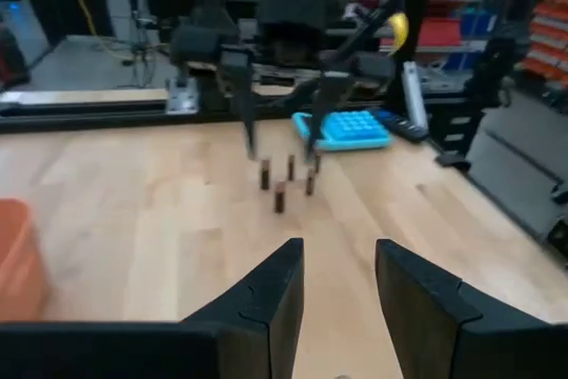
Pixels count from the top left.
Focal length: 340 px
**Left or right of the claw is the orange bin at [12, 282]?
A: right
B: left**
B

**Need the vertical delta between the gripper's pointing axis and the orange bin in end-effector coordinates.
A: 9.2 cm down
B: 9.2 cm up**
A

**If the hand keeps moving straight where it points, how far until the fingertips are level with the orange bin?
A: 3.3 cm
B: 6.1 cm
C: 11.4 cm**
C

